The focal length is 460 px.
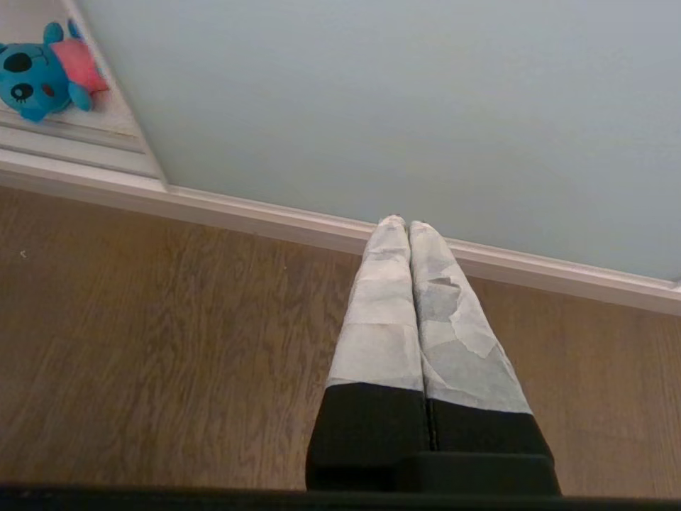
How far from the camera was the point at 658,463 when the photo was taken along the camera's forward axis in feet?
2.087

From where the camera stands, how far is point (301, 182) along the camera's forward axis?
0.633m

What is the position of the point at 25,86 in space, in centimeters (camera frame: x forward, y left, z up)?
(67.5, 45.2, 24.3)

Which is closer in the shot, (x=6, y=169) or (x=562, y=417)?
(x=562, y=417)

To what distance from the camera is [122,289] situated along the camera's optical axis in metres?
0.705

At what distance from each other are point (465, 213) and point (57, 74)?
62.6 centimetres

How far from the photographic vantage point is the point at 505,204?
0.586 m

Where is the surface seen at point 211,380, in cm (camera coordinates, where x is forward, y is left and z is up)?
(65.8, 18.3, -17.8)

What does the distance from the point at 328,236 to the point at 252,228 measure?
125mm

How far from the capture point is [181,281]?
2.342 ft

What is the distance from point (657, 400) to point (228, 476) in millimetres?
643

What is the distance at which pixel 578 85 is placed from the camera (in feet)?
1.376

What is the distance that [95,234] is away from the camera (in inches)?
29.07

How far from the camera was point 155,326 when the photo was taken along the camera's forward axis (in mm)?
684

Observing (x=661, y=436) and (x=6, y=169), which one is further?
(x=6, y=169)

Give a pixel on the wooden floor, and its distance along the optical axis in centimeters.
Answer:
(120, 320), 68.6 centimeters

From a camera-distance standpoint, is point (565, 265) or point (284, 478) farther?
point (565, 265)

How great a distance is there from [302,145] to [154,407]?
1.350 feet
